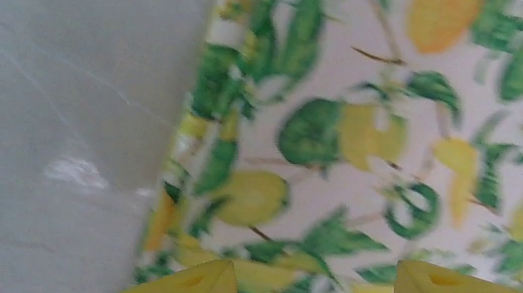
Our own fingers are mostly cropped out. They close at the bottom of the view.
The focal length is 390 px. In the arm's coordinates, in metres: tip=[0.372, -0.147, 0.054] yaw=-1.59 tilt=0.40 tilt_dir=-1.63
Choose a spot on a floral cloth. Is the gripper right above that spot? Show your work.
Floral cloth: pixel (414, 91)
Going straight down, the gripper lands at: (278, 214)
Gap right in the picture: about 0.041 m
Gap up in the picture: about 0.033 m
Picture right, in the arm's axes = (cos(yaw), sin(yaw)) = (cos(-1.59), sin(-1.59)) = (-0.019, -1.000)
Picture up, in the arm's axes = (-sin(yaw), cos(yaw)) = (1.000, -0.019)
Move = gap right * picture right + gap up * picture up = 0.041 * (-0.019, -1.000) + 0.033 * (1.000, -0.019) = (0.032, -0.042) m
Goal = tip + move = (0.372, -0.147) + (0.032, -0.042) = (0.404, -0.189) m
Distance to move = sqrt(0.032^2 + (-0.042)^2) = 0.053 m
Lined up (within 0.02 m)? 0.053 >= 0.02, so no
